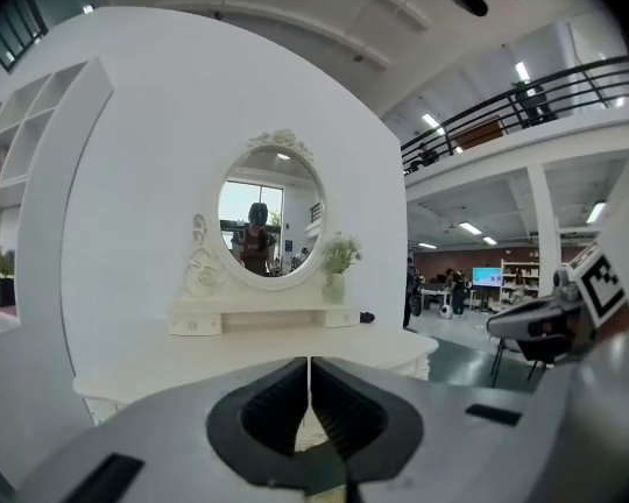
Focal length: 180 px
What depth does the camera see the table at pixel 246,347 at? No need to be exact. -> 42 cm
depth of the surface at 145,295
No need to be exact. -> 46 cm
How far would I have to move to get from the table at pixel 246,347 to the surface at 161,285 in a straight line? No need to be exact. -> 40 cm
When you look at this picture and think about how far things are from the camera, which would you say is nearer, the surface at 412,240 or the surface at 161,285? -> The surface at 161,285
Where along the depth axis is the surface at 282,191, counting from the camera? No need to be exact. -> 75 cm
What distance is the surface at 414,203 from the camera at? No need to be exact. -> 338 cm
How far is the surface at 296,125 from where the picture was taken? No need to be exact. -> 78 cm
